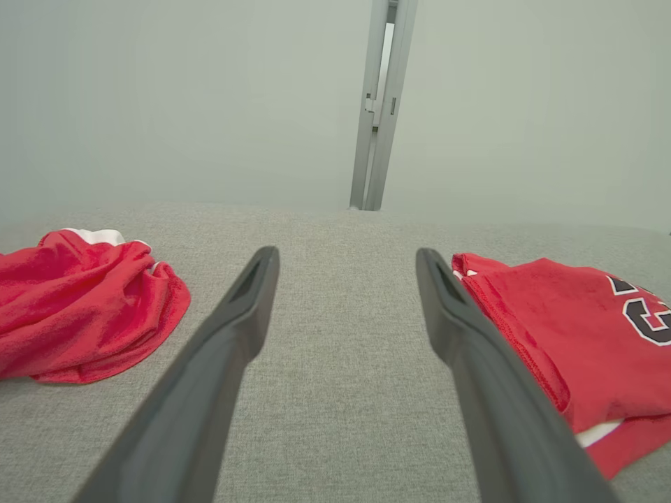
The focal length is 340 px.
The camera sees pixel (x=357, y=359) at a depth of 26.1 cm.
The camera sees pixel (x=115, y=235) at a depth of 32.9 cm.
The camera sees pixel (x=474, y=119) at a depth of 75.4 cm.
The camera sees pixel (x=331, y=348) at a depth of 26.7 cm.
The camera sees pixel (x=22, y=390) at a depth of 21.6 cm.
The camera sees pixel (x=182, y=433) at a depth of 5.7 cm.
